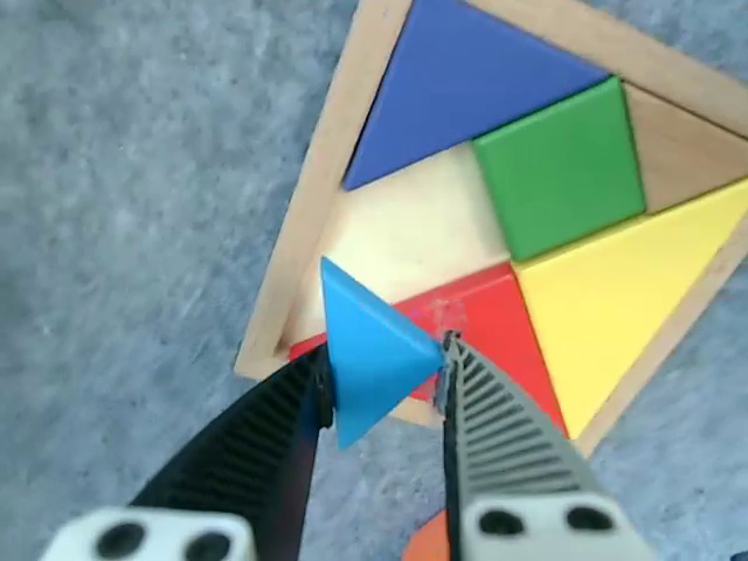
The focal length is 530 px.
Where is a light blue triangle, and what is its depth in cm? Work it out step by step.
Pixel: (371, 350)
Edges: (328, 353), (435, 340)
Apparent size = sqrt((435 - 328)^2 + (353 - 340)^2) = 108 px
True size: about 2.4 cm
Distance from the camera = focal length * true size / apparent size = 530 * 2.4 / 108 = 11.8 cm
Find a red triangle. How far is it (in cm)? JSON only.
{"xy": [496, 333], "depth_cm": 15.1}
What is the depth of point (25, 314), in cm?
15.4
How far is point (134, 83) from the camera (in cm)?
12.7
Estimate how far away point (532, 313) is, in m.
0.148
